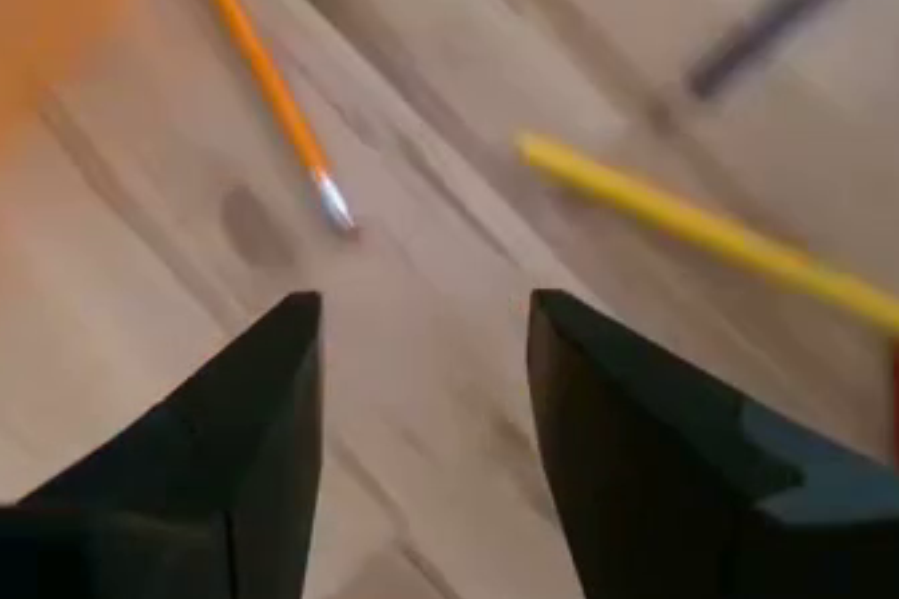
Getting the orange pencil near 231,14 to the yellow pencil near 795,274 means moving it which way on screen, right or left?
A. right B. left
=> A
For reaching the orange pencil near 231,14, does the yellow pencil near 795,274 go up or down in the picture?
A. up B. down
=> A
